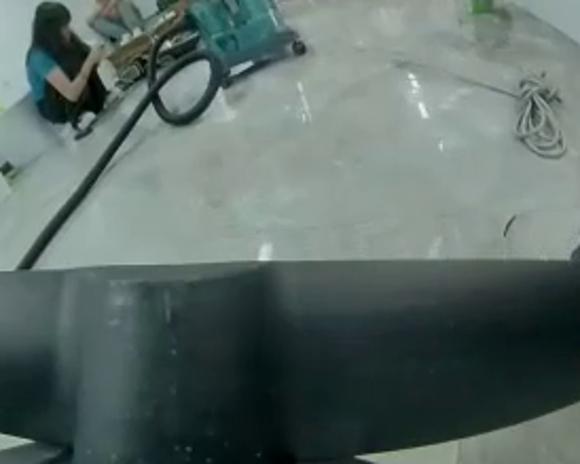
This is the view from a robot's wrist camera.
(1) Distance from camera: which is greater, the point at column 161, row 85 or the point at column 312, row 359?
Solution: point at column 161, row 85
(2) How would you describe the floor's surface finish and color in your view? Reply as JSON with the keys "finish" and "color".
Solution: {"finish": "shiny", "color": "grey"}
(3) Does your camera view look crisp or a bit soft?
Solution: The view looks a bit soft, with fine details blurred.
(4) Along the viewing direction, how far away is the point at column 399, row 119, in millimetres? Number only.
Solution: 651
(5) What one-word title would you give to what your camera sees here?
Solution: Cleaning
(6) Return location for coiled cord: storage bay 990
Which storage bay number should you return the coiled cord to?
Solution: Storage bay 990
